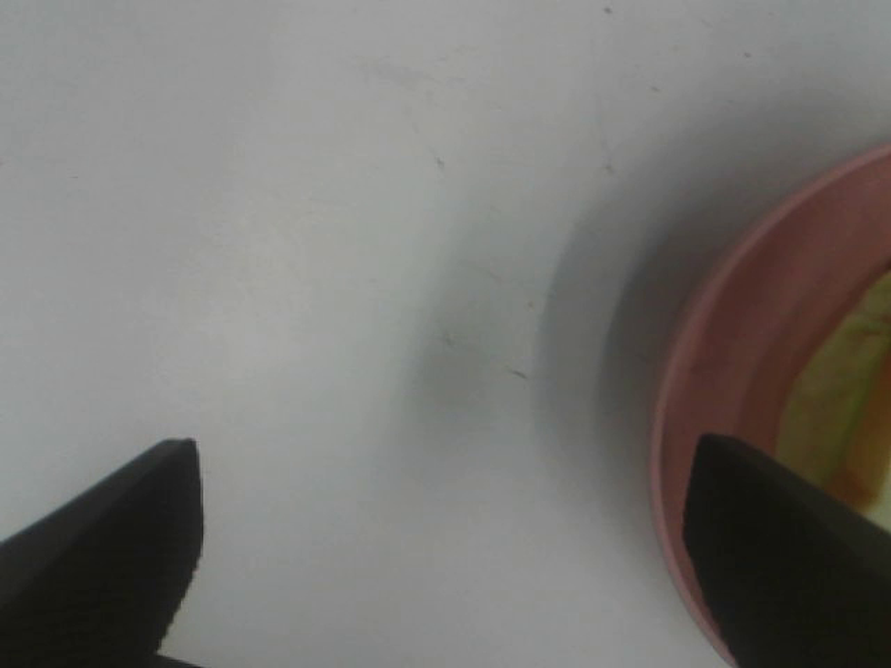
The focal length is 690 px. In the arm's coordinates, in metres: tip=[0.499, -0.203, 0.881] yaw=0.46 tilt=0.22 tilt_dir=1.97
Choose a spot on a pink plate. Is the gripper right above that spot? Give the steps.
Pink plate: at (787, 281)
Where the gripper would land: (431, 339)
Error right in the image: about 0.122 m
Error up in the image: about 0.023 m
Image right, in the arm's axes = (cos(yaw), sin(yaw)) = (cos(0.46), sin(0.46)) = (0.896, 0.444)
Image up, in the arm's axes = (-sin(yaw), cos(yaw)) = (-0.444, 0.896)
Move = error right * image right + error up * image up = 0.122 * (0.896, 0.444) + 0.023 * (-0.444, 0.896) = (0.099, 0.075) m
Target = tip + move = (0.499, -0.203) + (0.099, 0.075) = (0.598, -0.128) m
Distance to move = sqrt(0.099^2 + 0.075^2) = 0.124 m
Lined up (within 0.02 m)? 0.124 >= 0.02, so no
